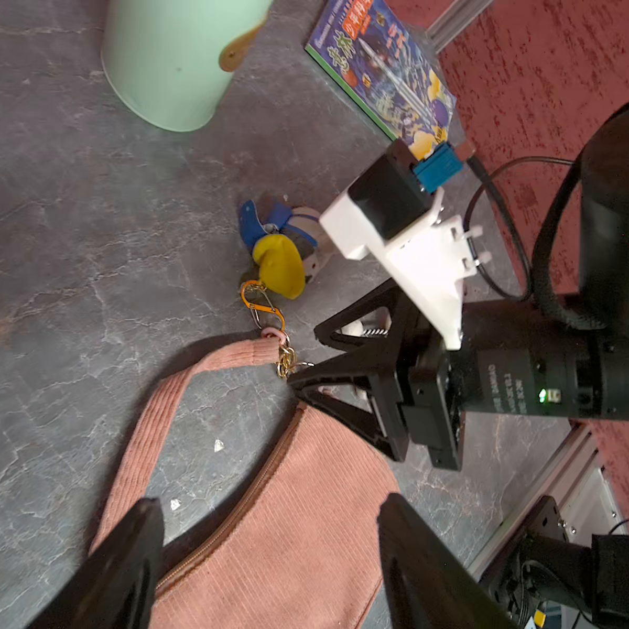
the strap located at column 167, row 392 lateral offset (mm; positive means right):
-72
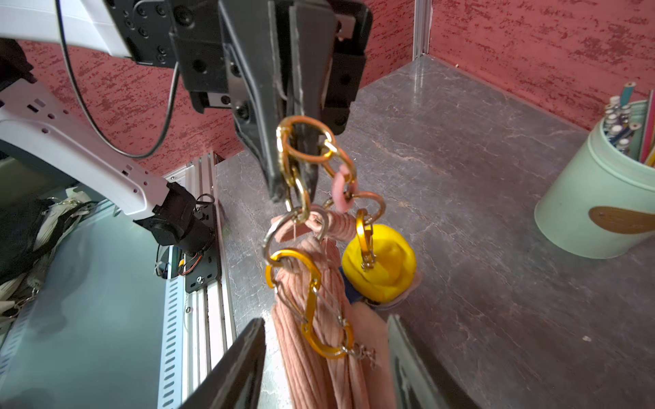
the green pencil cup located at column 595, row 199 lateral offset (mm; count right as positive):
308
